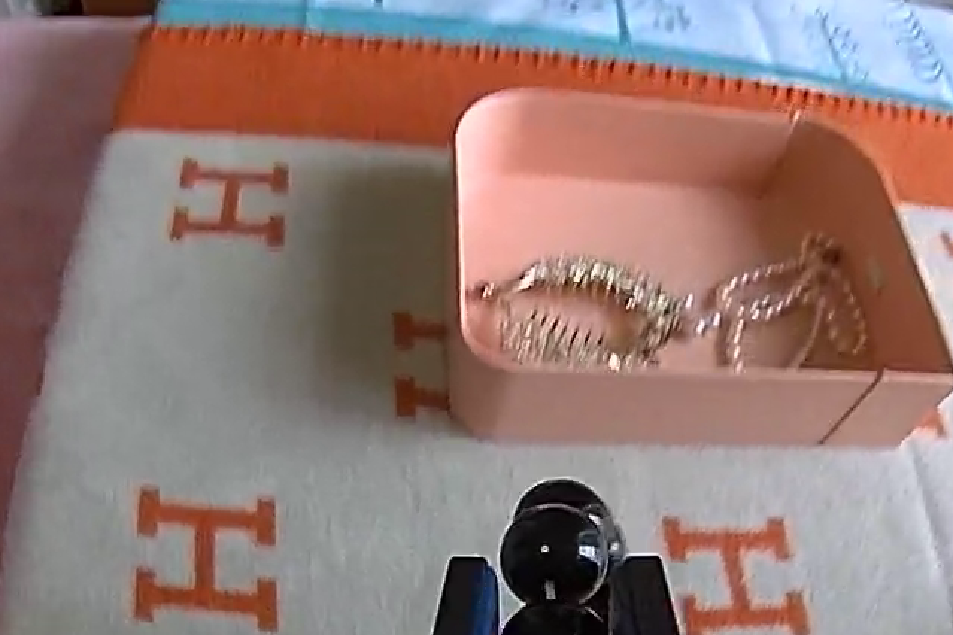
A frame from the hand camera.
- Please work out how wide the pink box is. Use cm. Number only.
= 18.0
